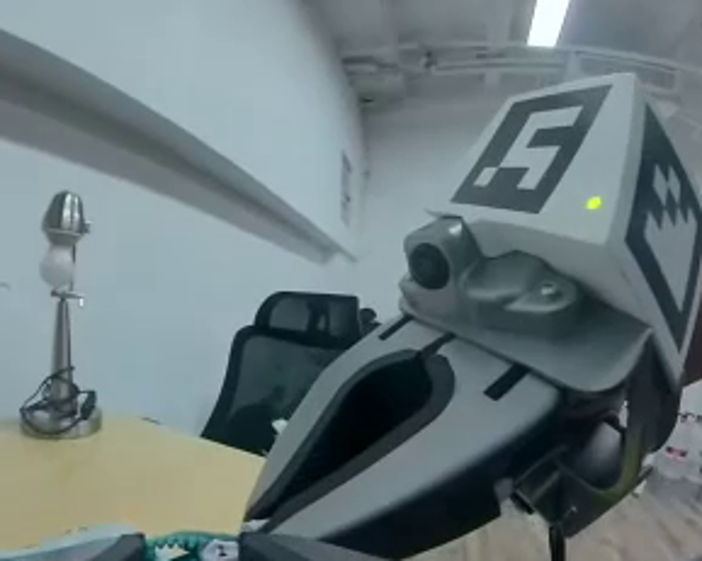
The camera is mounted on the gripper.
Q1. distance camera the spot at 321,61
Options: 146 centimeters | 264 centimeters
A1. 264 centimeters

Q2. Which is further off, the spot at 32,448 or the spot at 321,212?
Options: the spot at 321,212 | the spot at 32,448
A2. the spot at 321,212

Q3. Find the distance between the spot at 83,49 and the camera.
Options: 32 centimeters | 16 centimeters | 65 centimeters
A3. 65 centimeters

Q4. What's the camera's distance to the spot at 312,188?
Options: 151 centimeters | 359 centimeters | 233 centimeters
A4. 233 centimeters

Q5. How far is the spot at 321,61 away from the spot at 137,54?
Options: 133 centimeters | 55 centimeters | 85 centimeters | 207 centimeters
A5. 207 centimeters

Q6. By how much does the camera's distance to the spot at 137,54 exceed its distance to the spot at 516,443?
Options: 19 centimeters | 10 centimeters | 73 centimeters | 37 centimeters
A6. 73 centimeters

